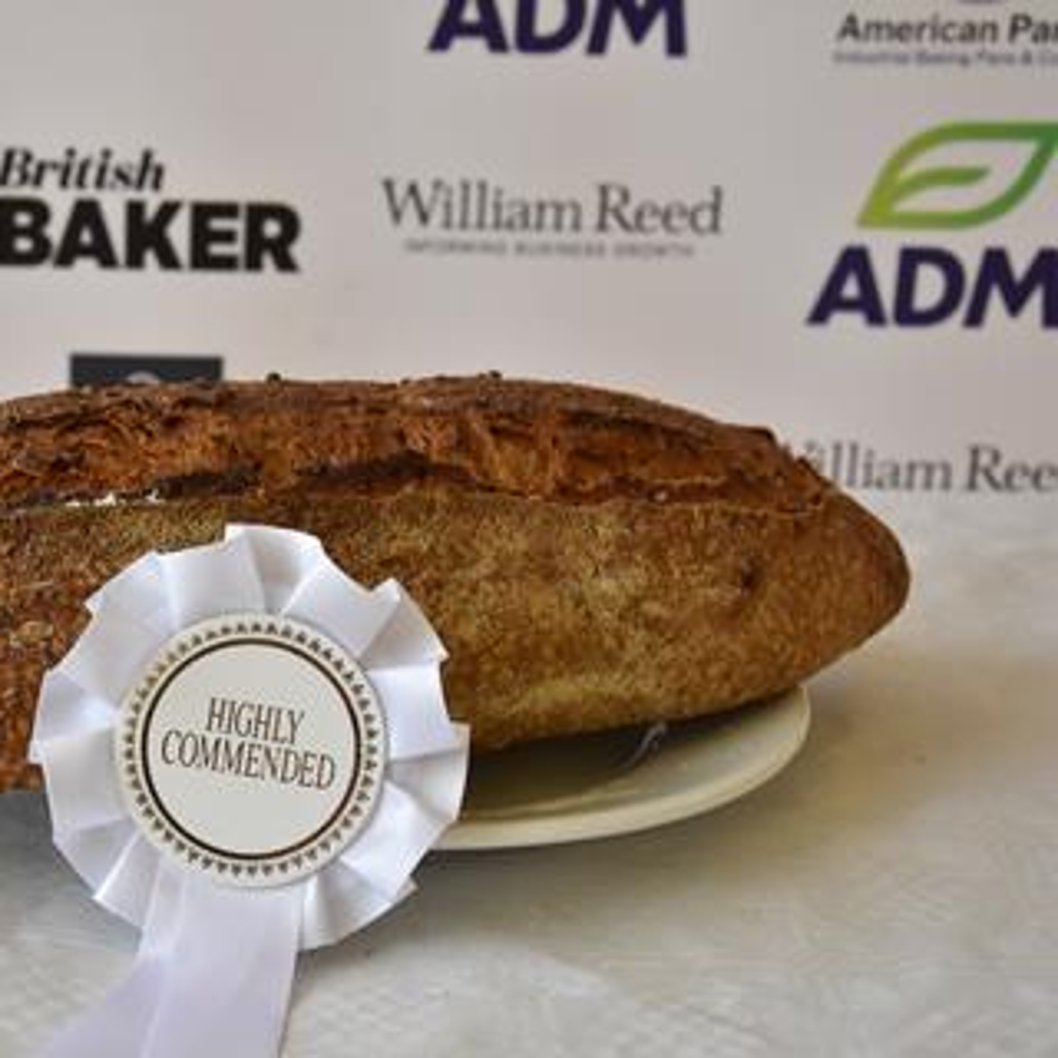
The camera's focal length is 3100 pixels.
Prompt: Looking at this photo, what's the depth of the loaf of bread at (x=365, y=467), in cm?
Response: 89.4 centimeters

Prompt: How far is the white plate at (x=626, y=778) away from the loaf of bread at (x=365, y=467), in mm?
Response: 121 millimeters

